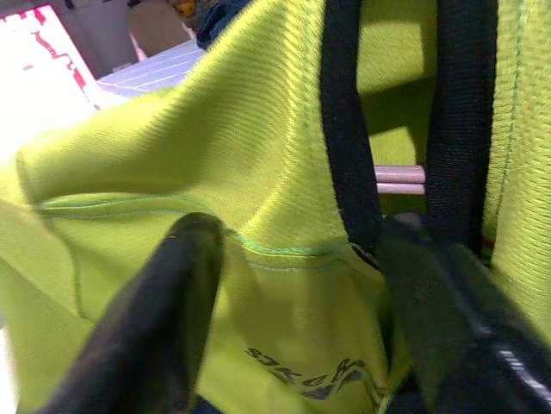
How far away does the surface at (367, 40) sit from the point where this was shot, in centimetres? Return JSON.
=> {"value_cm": 8.2}
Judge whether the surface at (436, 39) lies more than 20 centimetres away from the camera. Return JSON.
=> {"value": false}
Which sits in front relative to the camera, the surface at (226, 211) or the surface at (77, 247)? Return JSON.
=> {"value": "surface at (226, 211)"}
